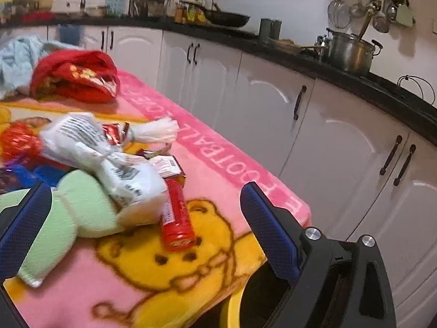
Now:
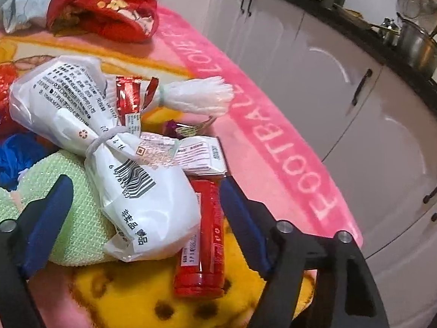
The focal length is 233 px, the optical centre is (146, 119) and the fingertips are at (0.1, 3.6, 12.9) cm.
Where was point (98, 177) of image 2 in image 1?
[105, 176]
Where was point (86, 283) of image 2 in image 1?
[106, 250]
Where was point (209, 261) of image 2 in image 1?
[180, 220]
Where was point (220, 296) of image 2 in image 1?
[195, 244]
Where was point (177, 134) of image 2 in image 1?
[145, 156]
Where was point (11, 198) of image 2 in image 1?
[56, 194]
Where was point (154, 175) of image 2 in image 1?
[138, 168]
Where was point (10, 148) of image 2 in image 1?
[38, 174]
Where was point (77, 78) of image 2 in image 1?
[84, 124]
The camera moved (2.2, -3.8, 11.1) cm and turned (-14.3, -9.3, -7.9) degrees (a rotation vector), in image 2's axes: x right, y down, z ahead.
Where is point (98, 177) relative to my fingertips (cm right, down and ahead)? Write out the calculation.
In image 1: (105, 176)
Lens distortion: small
Corrected for the turn = (105, 176) rotated by (14.3, 9.3, 7.9) degrees = (141, 113)
Disparity in y = 113 − 177 = -64 px
Pixels from centre = 113 − 119 = -6 px
Depth = (focal length × move down − pixels from centre × move ahead) / disparity = (233 × (-3.8) − (-6) × 11.1) / (-64) = (-885.4 − (-66.6)) / (-64) = -818.8 / (-64) = 12.8 cm
Right of the camera = (x − centre x) × depth / focal length = (98 − 146) × 12.8 / 233 = -2.6 cm
Down from the camera = (y − centre y) × depth / focal length = (177 − 119) × 12.8 / 233 = 3.2 cm
From the fingertips = (right, down, depth) − fingertips = (-2.6, 3.2, 12.8) − (0.1, 3.6, 12.9) = (-2.7, -0.4, -0.1) cm
Would closing now pinch that exact spot? maybe
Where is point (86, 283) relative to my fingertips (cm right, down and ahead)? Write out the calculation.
In image 1: (106, 250)
Lens distortion: too large to triangulate
Depth ≈ 12.5 cm
Right of the camera ≈ -4.0 cm
Down from the camera ≈ 11.1 cm
From the fingertips = (right, down, depth) − fingertips = (-4.0, 11.1, 12.5) − (0.1, 3.6, 12.9) = (-4.1, 7.5, -0.4) cm
Would closing now pinch that exact spot? no
